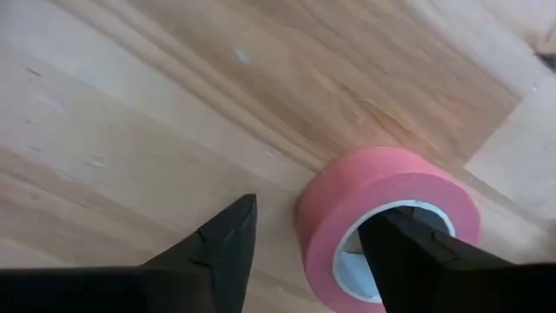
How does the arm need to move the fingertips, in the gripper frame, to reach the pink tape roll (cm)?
right 2.1, then up 1.7, then back 1.3
